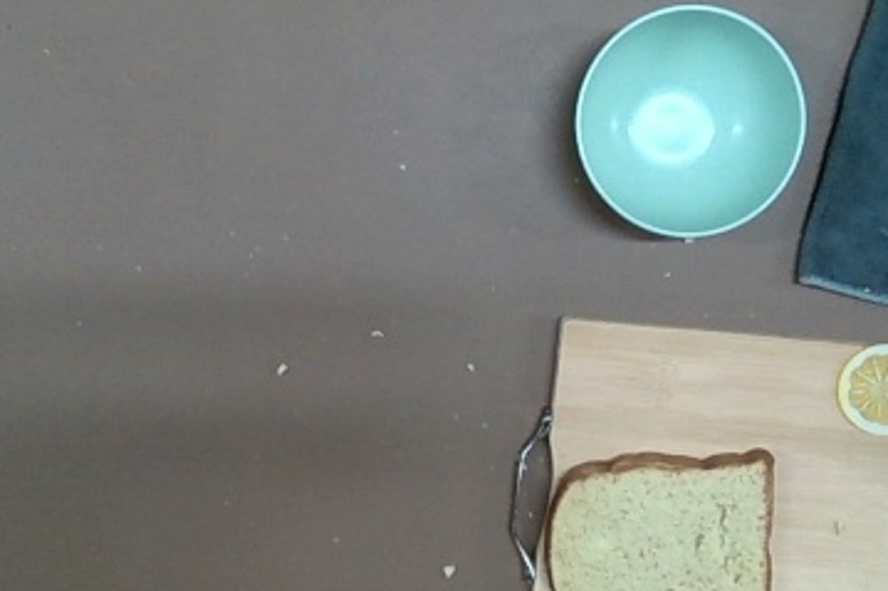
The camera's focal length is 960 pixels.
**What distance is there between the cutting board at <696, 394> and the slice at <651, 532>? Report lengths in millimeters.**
94 mm.

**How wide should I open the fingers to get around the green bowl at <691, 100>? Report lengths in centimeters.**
13.3 cm.

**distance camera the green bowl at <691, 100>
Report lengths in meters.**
0.588 m.

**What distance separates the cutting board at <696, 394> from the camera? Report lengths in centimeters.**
60.7 cm.

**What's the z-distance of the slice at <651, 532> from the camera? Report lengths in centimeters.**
61.5 cm.

